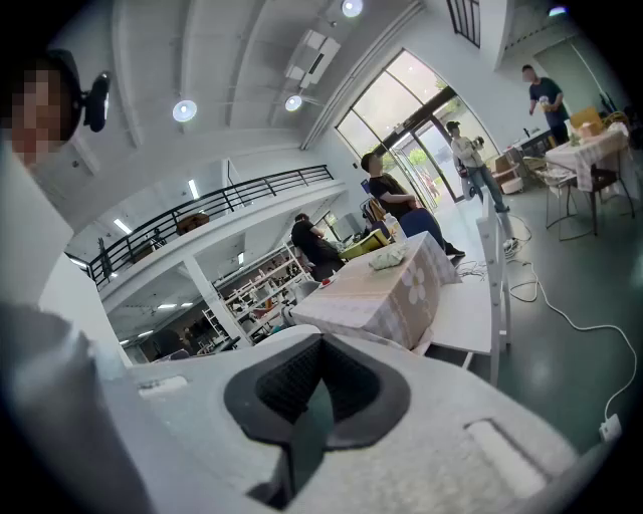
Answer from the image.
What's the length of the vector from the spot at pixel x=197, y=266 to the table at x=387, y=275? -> 3390 mm
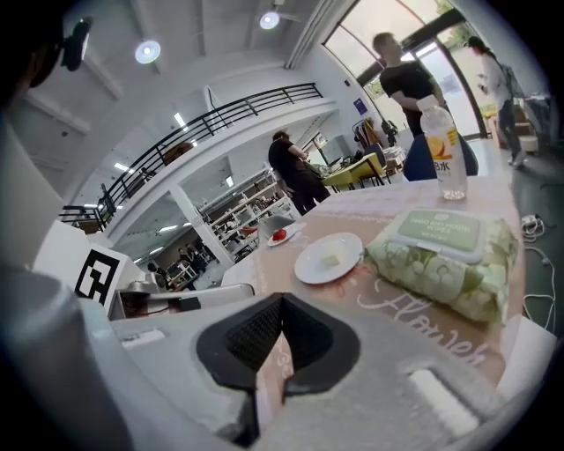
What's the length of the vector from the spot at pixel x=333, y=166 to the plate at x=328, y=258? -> 1802 mm
